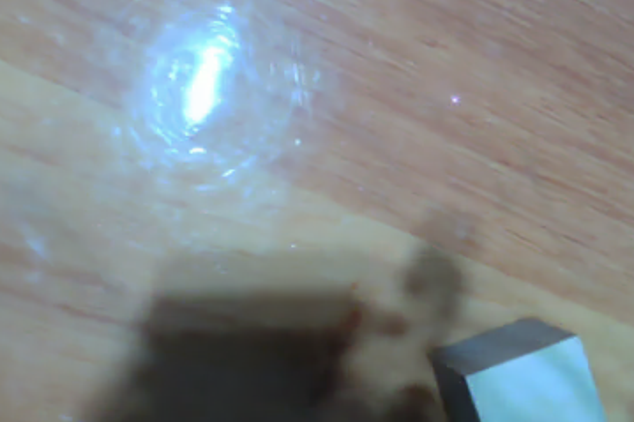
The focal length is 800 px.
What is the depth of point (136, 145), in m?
0.36
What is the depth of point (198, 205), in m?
0.36
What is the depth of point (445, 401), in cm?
37.4
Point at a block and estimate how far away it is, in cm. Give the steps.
Pixel: (514, 373)
Edge pixels: (451, 420), (590, 373)
Span in the image = √((590 − 451)² + (420 − 373)²) = 147 px
Physical span ≈ 6.2 cm
Depth = focal length × physical span / span in the image = 800 × 6.2 / 147 = 33.7 cm
